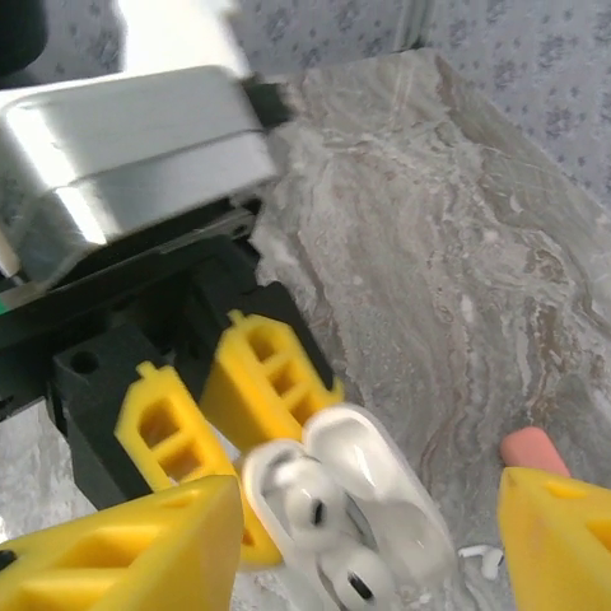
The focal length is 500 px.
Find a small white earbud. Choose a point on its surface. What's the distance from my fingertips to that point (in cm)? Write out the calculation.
Where the fingertips would meet: pixel (370, 493), depth ≈ 9.4 cm
Small white earbud: pixel (316, 502), depth ≈ 12.3 cm
Ahead = object depth - fingertip depth = 12.3 - 9.4 = 2.9 cm
Right of the fingertips ≈ -1.3 cm
Down from the fingertips ≈ 1.3 cm
Distance = √(ahead² + right² + down²) = √(2.9² + (-1.3)² + 1.3²) = 3.4 cm
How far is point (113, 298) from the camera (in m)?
0.127
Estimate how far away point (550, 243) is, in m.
0.572
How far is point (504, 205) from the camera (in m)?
0.598
